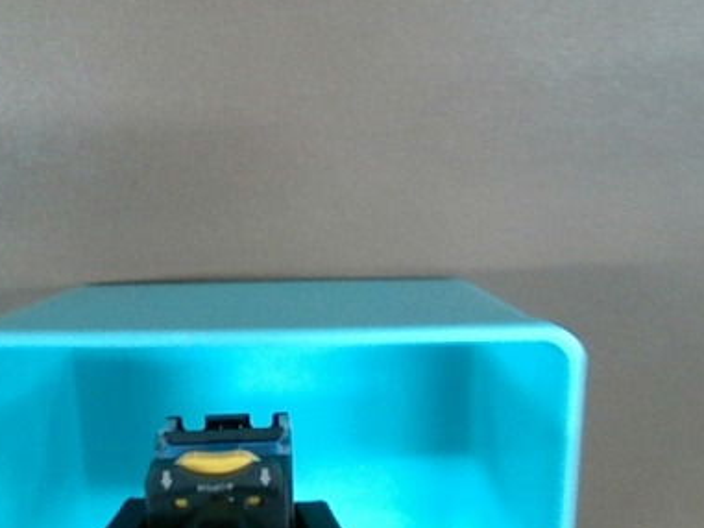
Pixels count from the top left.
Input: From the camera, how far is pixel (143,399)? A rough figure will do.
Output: Roughly 22 cm from the viewpoint.
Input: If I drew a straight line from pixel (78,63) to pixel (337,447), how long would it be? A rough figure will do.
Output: Approximately 14 cm.
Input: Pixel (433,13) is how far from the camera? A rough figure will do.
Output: Pixel (433,13) sits about 20 cm away.
